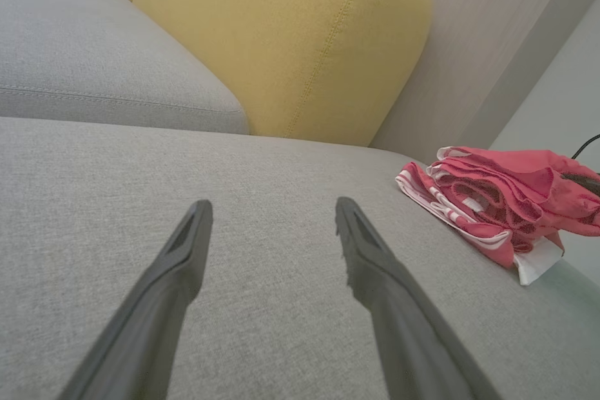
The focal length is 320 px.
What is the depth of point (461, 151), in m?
0.367
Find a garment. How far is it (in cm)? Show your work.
Pixel: (499, 194)
Opposite edges: (475, 246), (548, 151)
Span in pixels = sqrt((548 - 475)**2 + (246 - 151)**2) = 120 px
Actual span ~ 12.6 cm
Distance from the camera = focal length * actual span / span in pixels = 320 * 12.6 / 120 = 33.6 cm
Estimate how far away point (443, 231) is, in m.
0.335
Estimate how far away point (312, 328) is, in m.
0.167
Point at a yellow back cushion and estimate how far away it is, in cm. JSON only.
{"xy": [298, 10], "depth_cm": 56.6}
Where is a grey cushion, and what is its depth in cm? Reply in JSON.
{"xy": [20, 210], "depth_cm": 16.5}
